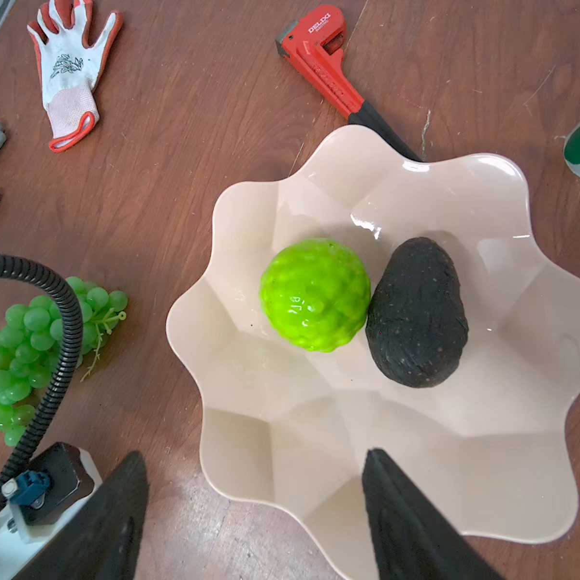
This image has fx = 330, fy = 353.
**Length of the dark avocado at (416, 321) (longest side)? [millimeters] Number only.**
84

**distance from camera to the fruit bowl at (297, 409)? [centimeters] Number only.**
24.6

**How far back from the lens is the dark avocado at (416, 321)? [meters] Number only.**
0.194

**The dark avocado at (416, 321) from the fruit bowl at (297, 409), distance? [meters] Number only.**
0.108

